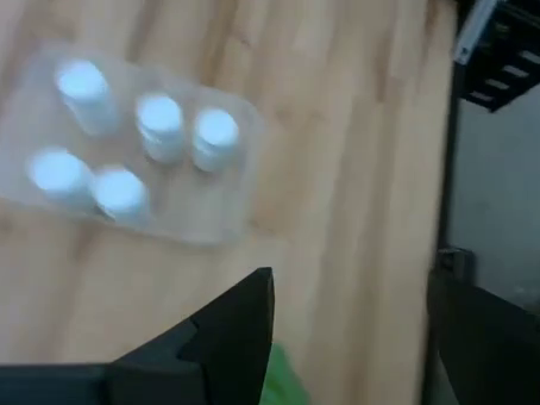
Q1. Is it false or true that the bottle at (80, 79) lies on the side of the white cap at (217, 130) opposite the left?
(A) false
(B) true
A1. A

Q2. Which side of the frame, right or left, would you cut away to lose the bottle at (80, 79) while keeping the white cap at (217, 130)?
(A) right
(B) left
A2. B

